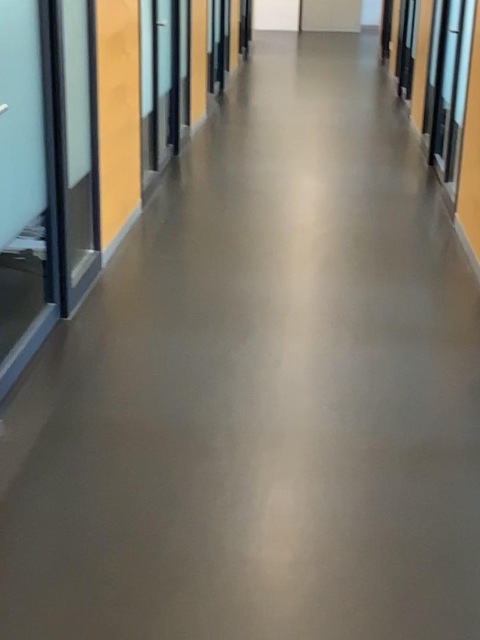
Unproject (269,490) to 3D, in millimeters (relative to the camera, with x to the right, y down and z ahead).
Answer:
(88, 496, 2937)

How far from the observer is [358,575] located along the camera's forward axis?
8.46 ft

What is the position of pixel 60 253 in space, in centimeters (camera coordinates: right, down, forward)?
(-74, -27, 405)

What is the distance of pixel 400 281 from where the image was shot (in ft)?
15.1

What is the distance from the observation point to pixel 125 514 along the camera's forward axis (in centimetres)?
280

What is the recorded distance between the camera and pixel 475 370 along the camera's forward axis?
3.75 metres

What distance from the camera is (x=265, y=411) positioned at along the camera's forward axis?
3.39m

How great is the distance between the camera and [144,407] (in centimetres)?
340

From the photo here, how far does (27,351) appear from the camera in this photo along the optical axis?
12.3 ft

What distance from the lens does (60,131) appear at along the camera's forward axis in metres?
3.91

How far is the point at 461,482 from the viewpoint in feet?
9.86

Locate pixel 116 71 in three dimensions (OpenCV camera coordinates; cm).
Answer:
(-62, -125, 489)
